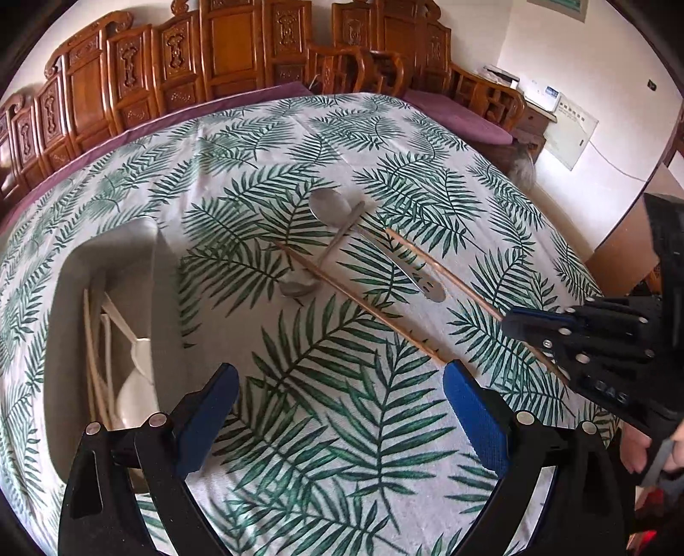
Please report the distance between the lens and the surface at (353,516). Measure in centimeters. Approx. 12.5 cm.
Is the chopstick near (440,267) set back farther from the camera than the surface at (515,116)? No.
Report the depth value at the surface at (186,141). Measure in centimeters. Approx. 35.4 cm.
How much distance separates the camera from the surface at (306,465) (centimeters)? Approx. 14.3 cm.
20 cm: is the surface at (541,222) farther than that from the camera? Yes.
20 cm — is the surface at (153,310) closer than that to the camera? Yes.
